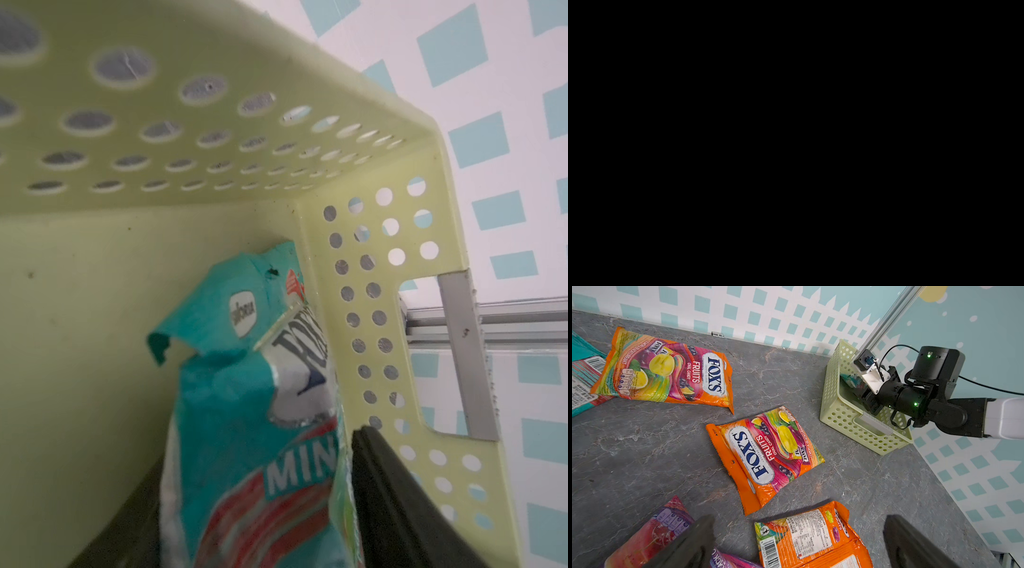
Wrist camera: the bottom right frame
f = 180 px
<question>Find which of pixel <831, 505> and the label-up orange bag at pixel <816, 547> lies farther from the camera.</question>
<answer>Pixel <831, 505>.</answer>
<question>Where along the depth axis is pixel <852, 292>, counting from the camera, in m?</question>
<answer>0.525 metres.</answer>
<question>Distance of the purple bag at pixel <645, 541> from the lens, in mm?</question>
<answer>155 millimetres.</answer>
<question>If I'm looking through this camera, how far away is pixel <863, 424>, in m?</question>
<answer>0.413 metres.</answer>
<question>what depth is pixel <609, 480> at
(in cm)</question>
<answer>19.4 centimetres.</answer>
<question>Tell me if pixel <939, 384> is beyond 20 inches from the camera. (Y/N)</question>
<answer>N.</answer>
